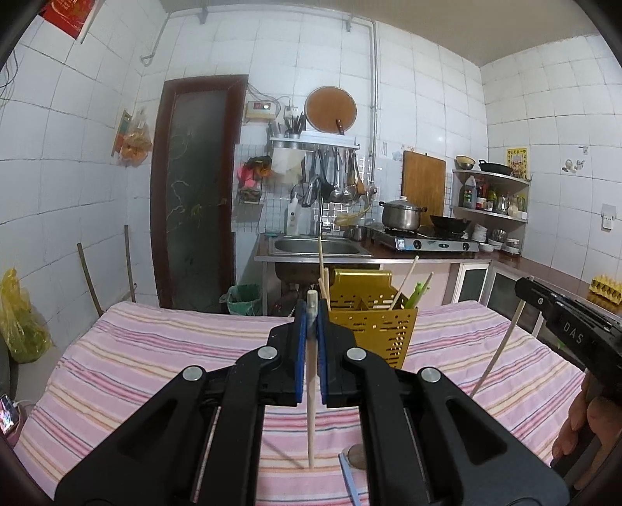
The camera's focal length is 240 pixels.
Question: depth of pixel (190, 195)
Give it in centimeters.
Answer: 149 centimeters

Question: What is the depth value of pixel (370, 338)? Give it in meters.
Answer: 0.35 meters

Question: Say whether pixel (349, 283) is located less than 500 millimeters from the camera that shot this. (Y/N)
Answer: Y

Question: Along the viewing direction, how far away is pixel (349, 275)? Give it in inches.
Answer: 16 inches

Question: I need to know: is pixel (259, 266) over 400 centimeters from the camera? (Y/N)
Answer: N

